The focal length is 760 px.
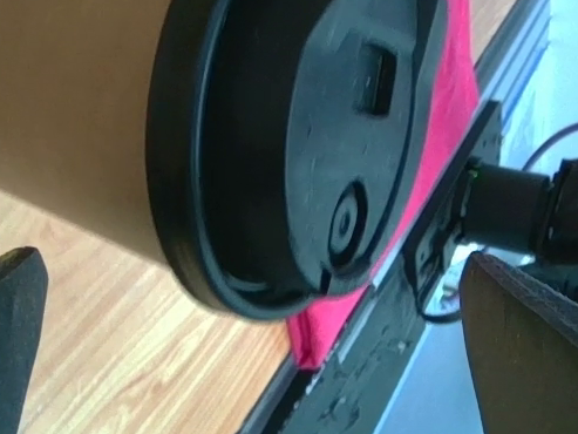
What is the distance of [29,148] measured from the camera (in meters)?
0.15

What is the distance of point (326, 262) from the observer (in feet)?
0.48

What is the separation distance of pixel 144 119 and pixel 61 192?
0.112 ft

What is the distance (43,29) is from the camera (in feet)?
0.47

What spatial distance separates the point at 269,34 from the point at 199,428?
245mm

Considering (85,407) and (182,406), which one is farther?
(182,406)

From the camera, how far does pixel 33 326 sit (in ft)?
0.46

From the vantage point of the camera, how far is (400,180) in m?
0.17

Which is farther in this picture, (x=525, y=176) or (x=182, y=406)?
(x=525, y=176)

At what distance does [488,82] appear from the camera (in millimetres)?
635

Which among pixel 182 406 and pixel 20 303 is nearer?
pixel 20 303

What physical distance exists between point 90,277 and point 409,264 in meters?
0.32

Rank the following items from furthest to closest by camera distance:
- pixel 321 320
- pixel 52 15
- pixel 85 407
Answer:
pixel 321 320 > pixel 85 407 > pixel 52 15

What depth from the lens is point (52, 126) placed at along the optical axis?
0.14 m

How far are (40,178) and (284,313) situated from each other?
0.186ft

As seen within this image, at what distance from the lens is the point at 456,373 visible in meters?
0.73

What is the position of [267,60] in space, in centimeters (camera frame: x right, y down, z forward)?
(-0.4, -2.5, 12.1)

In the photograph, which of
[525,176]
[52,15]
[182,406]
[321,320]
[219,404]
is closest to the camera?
[52,15]

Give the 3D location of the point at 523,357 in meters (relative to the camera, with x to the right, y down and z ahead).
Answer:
(0.035, 0.021, 0.117)

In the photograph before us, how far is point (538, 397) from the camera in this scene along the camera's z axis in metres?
0.11

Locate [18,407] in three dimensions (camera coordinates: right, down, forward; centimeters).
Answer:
(-4.8, 3.4, 13.4)

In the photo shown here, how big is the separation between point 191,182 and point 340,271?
0.137 ft
